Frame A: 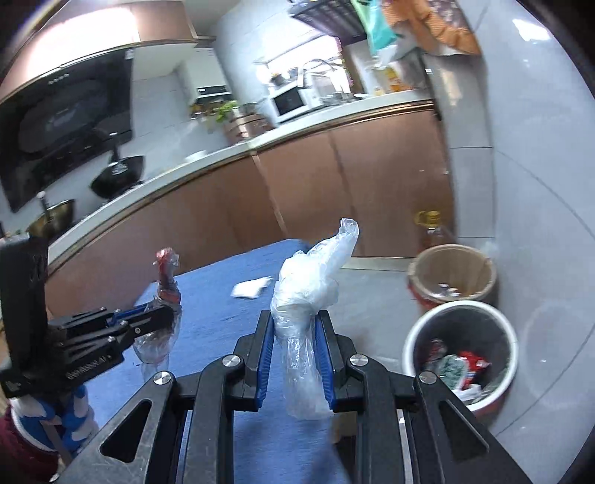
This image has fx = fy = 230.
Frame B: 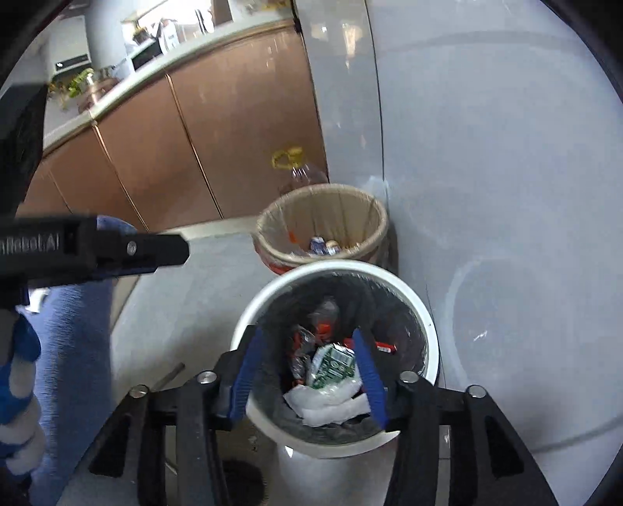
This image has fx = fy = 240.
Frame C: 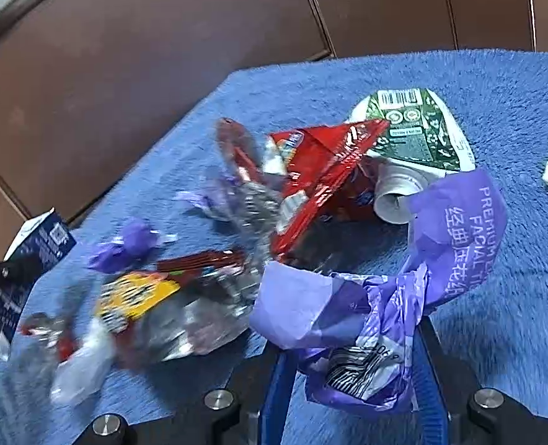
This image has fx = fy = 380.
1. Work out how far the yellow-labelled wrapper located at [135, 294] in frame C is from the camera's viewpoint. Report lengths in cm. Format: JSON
{"result_cm": 18.8}
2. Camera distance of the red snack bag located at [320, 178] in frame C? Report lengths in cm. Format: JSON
{"result_cm": 19.4}
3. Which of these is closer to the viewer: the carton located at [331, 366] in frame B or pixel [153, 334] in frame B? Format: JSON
{"result": "carton located at [331, 366] in frame B"}
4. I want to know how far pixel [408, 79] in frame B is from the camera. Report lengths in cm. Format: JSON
{"result_cm": 21.7}
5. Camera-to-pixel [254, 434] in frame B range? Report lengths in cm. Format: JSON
{"result_cm": 41.2}
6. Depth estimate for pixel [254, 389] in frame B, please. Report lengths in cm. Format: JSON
{"result_cm": 25.7}
